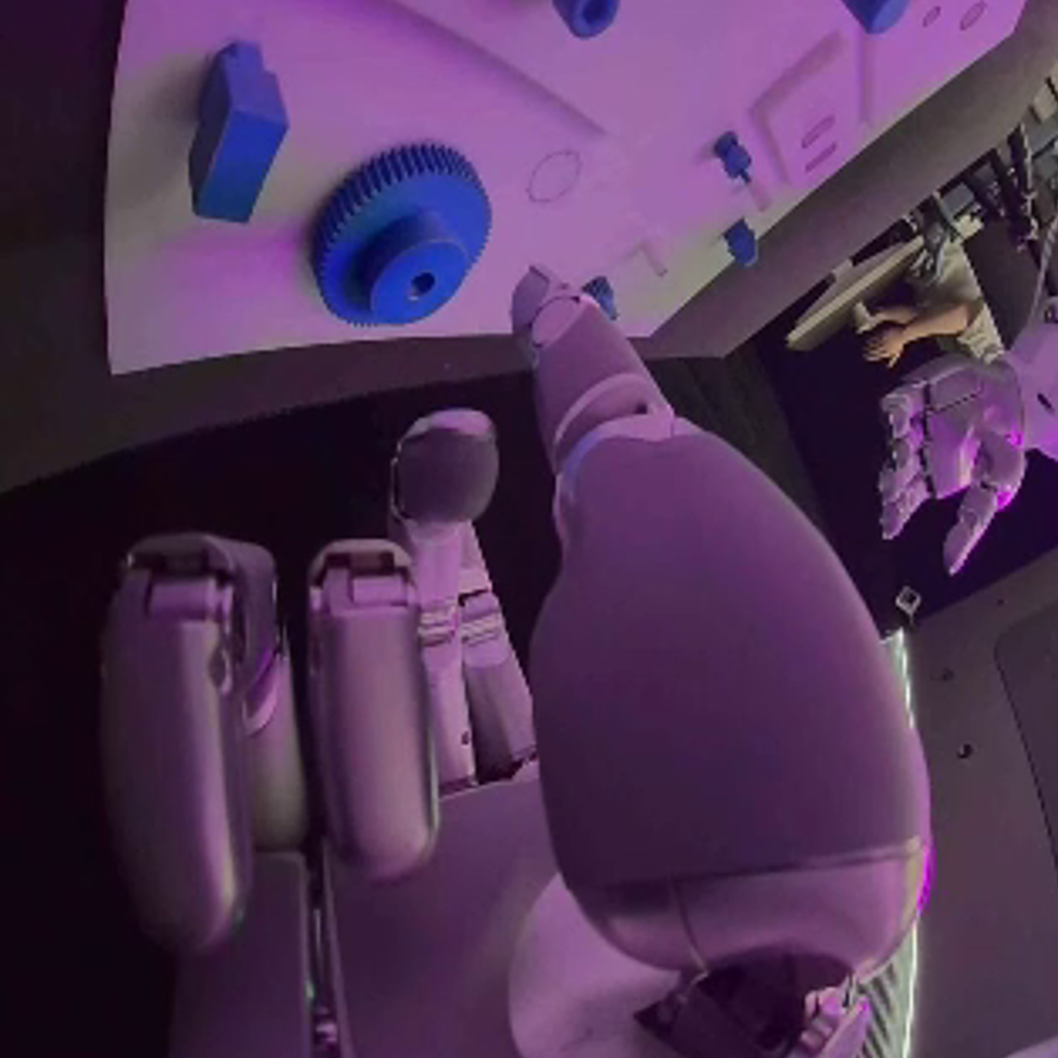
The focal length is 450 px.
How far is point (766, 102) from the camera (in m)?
0.166
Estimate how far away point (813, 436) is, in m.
2.591
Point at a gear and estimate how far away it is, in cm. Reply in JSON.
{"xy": [402, 234], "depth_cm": 12.0}
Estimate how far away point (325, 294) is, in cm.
12.7
